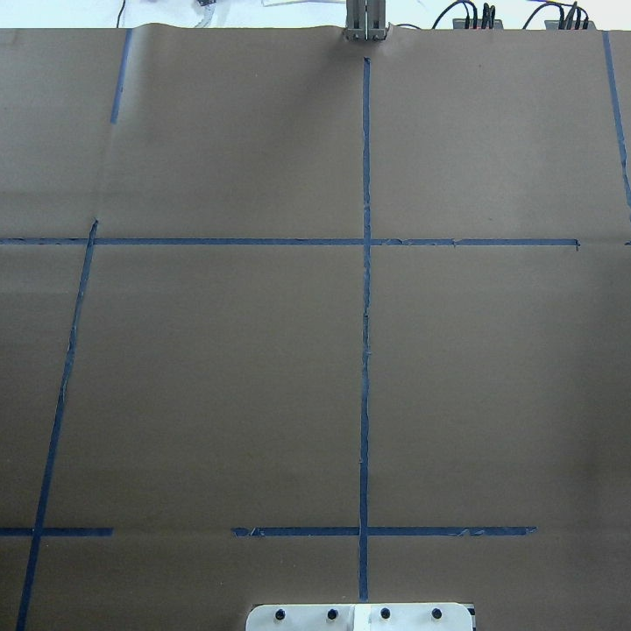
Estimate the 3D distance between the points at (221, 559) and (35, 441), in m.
0.29
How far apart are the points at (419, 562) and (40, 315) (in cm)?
60.9
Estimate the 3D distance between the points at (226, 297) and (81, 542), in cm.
35.7
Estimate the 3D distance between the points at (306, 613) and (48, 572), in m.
0.32
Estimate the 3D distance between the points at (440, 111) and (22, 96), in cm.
67.2
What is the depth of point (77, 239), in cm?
89.7
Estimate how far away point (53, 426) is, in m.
0.80
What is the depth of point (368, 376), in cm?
82.6
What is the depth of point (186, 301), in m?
0.86
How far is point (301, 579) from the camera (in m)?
0.74
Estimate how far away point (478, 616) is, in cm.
72.3
